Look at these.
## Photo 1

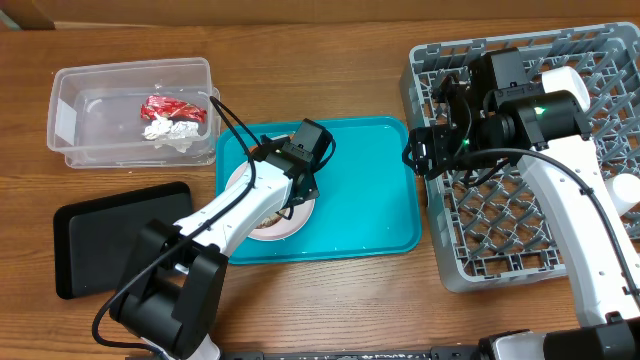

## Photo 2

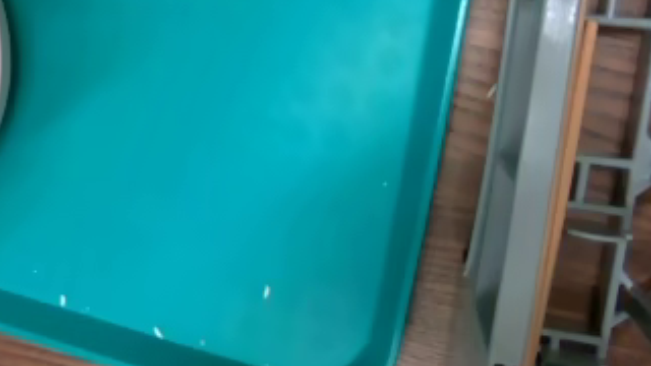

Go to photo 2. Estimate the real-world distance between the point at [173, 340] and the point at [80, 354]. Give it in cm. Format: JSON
{"result_cm": 4.8}
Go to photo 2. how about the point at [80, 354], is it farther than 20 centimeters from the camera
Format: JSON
{"result": true}
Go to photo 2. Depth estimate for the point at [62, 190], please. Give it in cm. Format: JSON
{"result_cm": 32.8}
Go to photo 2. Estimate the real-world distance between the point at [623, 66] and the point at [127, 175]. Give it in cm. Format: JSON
{"result_cm": 22.3}
